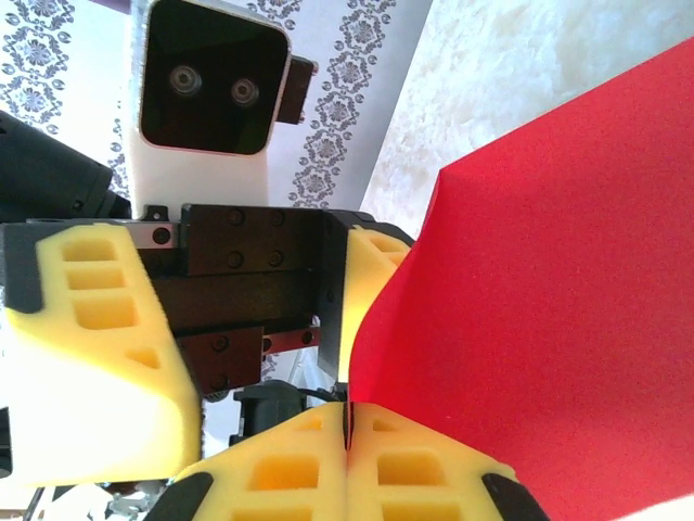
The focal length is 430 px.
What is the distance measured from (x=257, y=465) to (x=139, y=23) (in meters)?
0.11

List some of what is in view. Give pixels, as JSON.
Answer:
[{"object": "sheet", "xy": [542, 293]}]

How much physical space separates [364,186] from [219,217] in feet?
1.94

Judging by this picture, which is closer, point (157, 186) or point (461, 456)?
point (461, 456)

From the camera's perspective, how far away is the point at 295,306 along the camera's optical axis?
17.2 cm

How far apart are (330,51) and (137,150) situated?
1.912ft

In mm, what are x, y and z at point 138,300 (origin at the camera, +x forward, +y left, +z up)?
(89, 44, -7)

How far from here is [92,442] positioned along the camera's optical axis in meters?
0.07

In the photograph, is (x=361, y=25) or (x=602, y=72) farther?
(x=361, y=25)

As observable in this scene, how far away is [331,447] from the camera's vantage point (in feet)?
0.23

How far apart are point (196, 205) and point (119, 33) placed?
56.6 cm

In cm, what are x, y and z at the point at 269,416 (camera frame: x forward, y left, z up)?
(44.5, 8.1, -15.8)

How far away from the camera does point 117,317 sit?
0.09m

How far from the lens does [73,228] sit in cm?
10.5

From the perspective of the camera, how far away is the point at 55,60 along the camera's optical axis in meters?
0.55

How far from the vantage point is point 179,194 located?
0.14 metres

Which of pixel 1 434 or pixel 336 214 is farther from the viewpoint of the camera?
pixel 1 434

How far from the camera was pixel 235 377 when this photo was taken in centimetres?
15.8
